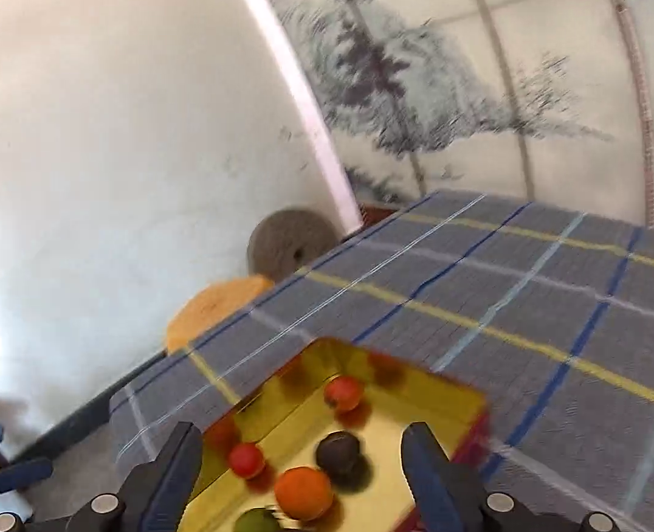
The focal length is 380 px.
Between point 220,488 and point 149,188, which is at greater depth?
point 149,188
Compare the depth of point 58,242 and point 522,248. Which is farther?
point 58,242
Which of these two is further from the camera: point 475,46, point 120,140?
point 120,140
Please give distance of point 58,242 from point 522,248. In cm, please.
160.1
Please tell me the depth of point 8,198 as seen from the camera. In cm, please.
111.8
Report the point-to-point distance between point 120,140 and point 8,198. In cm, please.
54.3
